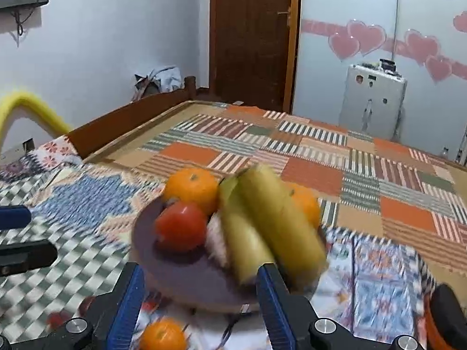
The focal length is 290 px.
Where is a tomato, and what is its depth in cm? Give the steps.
Position in the image: (181, 225)
Edge pixels: (154, 227), (206, 227)
Size in the image = 206 - 154 = 52 px
Real size: about 4.7 cm
Depth = focal length * real size / size in the image = 290 * 4.7 / 52 = 26.2 cm
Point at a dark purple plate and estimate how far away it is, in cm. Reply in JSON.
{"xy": [189, 280], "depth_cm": 24.6}
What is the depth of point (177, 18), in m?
2.137
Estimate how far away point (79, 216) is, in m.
0.343
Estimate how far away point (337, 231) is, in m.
0.317
